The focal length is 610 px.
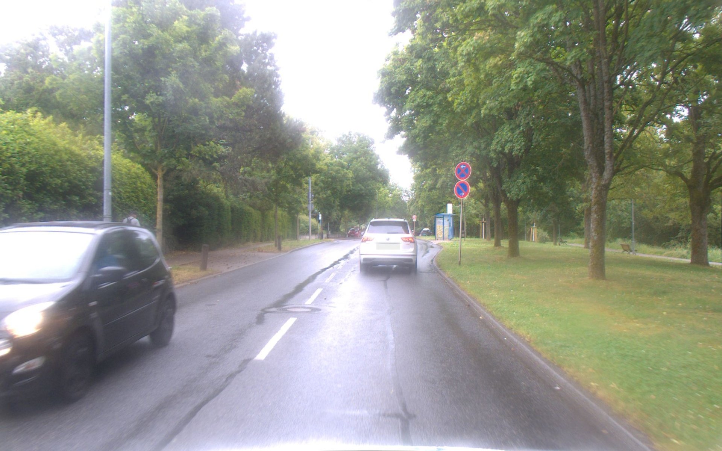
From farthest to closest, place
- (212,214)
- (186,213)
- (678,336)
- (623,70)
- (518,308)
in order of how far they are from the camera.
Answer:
(212,214)
(186,213)
(623,70)
(518,308)
(678,336)

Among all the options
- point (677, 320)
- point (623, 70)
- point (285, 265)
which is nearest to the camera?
point (677, 320)

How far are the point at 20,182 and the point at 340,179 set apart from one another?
144 ft

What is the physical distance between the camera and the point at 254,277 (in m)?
16.2

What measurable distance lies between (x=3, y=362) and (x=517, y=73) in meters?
8.94

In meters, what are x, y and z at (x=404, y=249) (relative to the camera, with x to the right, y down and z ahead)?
(1.10, 0.78, 18.00)

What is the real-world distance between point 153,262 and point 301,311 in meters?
4.09

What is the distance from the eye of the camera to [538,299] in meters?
11.0

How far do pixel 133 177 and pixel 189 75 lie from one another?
19.2ft

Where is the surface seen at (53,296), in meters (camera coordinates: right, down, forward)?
(-2.79, 0.63, 5.41)

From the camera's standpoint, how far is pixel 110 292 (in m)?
5.82

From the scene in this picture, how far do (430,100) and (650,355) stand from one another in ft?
53.8

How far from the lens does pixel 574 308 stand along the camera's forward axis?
9.62 meters

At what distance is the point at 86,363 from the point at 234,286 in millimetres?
8917

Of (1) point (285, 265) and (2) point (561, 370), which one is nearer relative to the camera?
(2) point (561, 370)

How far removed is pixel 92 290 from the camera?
225 inches

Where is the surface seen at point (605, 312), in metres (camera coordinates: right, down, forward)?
(3.54, 1.28, 9.02)

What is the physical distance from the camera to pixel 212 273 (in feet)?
56.7

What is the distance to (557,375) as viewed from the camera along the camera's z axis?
614cm

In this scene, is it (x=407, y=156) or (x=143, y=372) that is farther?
(x=407, y=156)

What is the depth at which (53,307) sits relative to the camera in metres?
5.43

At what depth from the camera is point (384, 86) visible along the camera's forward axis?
2329 centimetres

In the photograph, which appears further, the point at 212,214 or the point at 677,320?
the point at 212,214
